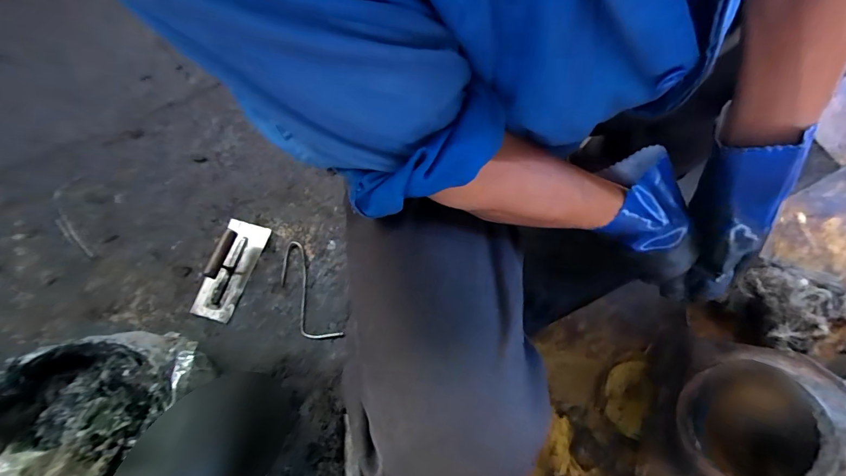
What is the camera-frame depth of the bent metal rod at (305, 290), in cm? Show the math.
Opposite edges: (289, 242), (335, 339)
True size across the line of sight ≈ 20.5 cm
Size in pixels = sqrt((335 - 289)^2 + (339 - 242)^2) = 107 px
Focal length ≈ 380 px
Distance from the camera = focal length * true size / size in pixels = 380 * 20.5 / 107 = 72.8 cm
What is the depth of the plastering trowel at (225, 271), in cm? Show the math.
Opposite edges: (251, 224), (205, 318)
True size across the line of sight ≈ 20.0 cm
Size in pixels = sqrt((251 - 205)^2 + (318 - 224)^2) = 105 px
Distance from the camera = focal length * true size / size in pixels = 380 * 20.0 / 105 = 72.4 cm
